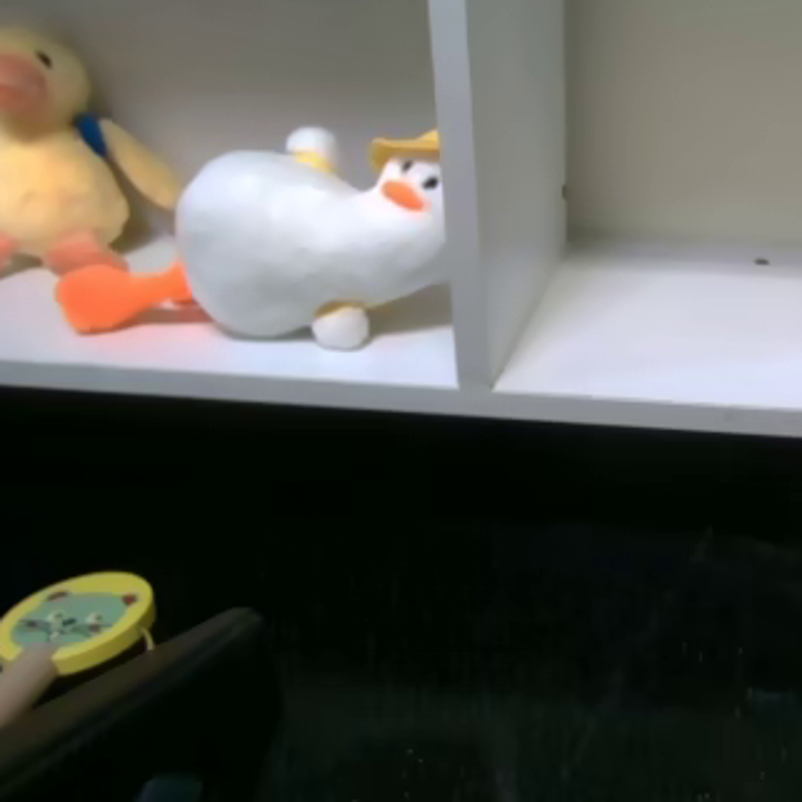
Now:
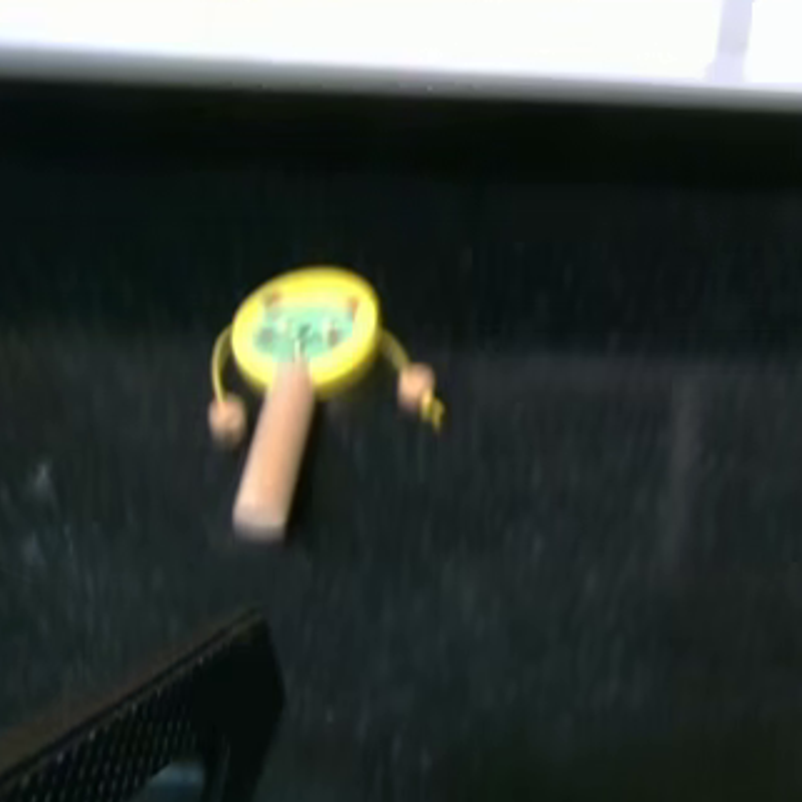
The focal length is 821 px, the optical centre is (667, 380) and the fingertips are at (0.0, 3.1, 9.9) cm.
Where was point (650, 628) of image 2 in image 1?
out of view
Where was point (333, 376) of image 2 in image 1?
[72, 664]
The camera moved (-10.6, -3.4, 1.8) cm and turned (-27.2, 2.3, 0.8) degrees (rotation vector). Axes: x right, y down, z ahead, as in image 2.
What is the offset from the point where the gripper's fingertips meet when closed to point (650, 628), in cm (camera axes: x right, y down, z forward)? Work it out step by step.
Same point in image 1: out of view, so can't triangulate
Depth ≈ 24.1 cm
Right of the camera = (x - centre x) * depth / focal length = (650 - 667) * 24.1 / 821 = -0.5 cm
Down from the camera = (y - centre y) * depth / focal length = (628 - 380) * 24.1 / 821 = 7.3 cm
From the fingertips = (right, down, depth) - fingertips = (-0.5, 7.3, 24.1) - (0.0, 3.1, 9.9) = (-0.5, 4.2, 14.2) cm
Between the fingers? no
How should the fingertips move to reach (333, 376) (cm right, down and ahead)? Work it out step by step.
Same point in image 1: (72, 664)
Lens distortion: small
Without the rotation = (72, 664) rotated by (27.2, -2.3, -0.8) degrees = (52, 273)
Parallax in x = 52 - 333 = -281 px
Pixels from centre = 52 - 667 = -615 px
Depth = (focal length * move right - pixels from centre * move ahead) / parallax = (821 * (-10.6) - (-615) * 1.8) / (-281) = (-8702.6 - (-1107)) / (-281) = -7595.6 / (-281) = 27.0 cm
Right of the camera = (x - centre x) * depth / focal length = (333 - 667) * 27.0 / 821 = -11.0 cm
Down from the camera = (y - centre y) * depth / focal length = (376 - 380) * 27.0 / 821 = -0.1 cm
From the fingertips = (right, down, depth) - fingertips = (-11.0, -0.1, 27.0) - (0.0, 3.1, 9.9) = (-11.0, -3.2, 17.1) cm
Between the fingers? no
